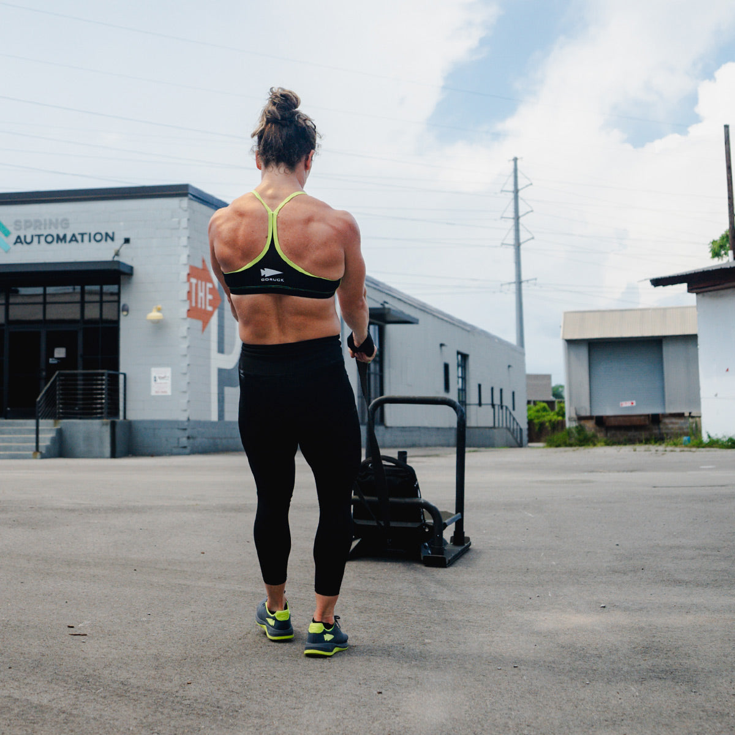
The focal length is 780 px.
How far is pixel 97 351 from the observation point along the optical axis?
18.5m

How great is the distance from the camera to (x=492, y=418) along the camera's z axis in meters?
36.1

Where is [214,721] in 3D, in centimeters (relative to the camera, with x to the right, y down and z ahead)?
(-40, 92, 202)

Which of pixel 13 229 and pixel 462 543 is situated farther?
pixel 13 229

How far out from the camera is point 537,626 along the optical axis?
2969mm

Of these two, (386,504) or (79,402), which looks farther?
(79,402)

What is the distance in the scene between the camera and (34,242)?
18.5m

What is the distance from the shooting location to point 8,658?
2514 millimetres

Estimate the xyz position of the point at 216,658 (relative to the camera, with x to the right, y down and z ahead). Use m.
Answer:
(-0.49, 0.95, 2.55)

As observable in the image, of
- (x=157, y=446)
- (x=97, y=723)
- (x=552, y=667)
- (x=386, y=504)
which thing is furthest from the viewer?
(x=157, y=446)

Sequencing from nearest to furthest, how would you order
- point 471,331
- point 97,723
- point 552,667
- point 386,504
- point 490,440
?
point 97,723
point 552,667
point 386,504
point 490,440
point 471,331

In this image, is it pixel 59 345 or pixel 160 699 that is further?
pixel 59 345

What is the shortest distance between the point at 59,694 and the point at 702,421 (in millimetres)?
15296

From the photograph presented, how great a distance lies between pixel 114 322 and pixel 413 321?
398 inches

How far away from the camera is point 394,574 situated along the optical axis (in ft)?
12.9

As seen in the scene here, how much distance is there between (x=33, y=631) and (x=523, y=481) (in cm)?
718

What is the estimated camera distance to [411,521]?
4227 millimetres

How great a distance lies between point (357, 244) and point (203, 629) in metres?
1.52

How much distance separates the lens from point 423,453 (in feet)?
63.9

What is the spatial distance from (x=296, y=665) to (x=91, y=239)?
17.4 metres

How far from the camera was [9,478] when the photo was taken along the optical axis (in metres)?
9.66

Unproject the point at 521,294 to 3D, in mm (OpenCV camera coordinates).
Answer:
(9077, -4313, 46094)

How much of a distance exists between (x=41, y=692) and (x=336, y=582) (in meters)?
0.95
